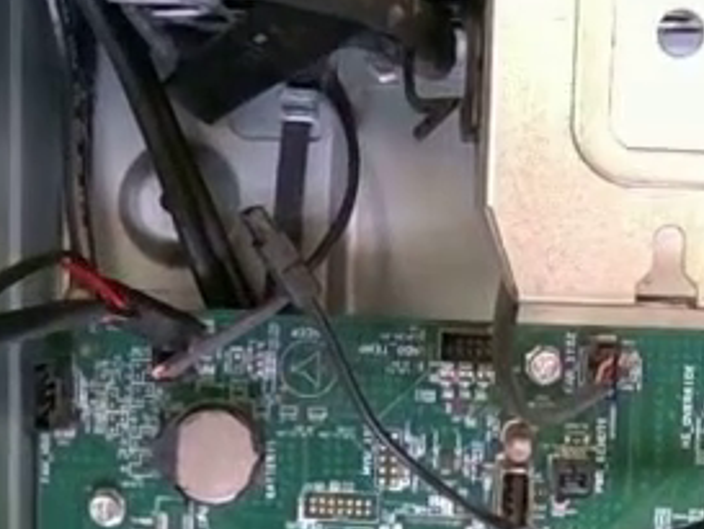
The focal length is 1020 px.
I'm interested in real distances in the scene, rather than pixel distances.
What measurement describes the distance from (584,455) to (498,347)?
3.1 cm

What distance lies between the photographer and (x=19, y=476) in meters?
0.222

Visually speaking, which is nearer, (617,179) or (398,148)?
(617,179)

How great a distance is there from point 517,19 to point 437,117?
3.0 cm

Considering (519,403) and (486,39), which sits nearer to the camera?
(486,39)

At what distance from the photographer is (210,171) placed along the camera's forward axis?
0.241 metres

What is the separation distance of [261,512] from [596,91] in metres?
0.129

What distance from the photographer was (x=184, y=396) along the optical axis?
0.737 ft

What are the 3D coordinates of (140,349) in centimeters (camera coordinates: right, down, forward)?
(-4.7, 1.9, 22.6)

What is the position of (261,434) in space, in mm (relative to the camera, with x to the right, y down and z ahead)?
(-20, 38, 223)

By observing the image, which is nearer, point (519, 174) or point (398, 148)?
point (519, 174)

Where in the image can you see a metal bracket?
(676, 47)

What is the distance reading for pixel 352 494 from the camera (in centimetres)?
22.1

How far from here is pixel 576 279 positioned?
13.5 centimetres

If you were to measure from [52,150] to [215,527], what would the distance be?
0.303 ft

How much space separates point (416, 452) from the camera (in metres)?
0.220

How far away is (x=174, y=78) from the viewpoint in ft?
0.750

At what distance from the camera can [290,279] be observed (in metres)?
0.180
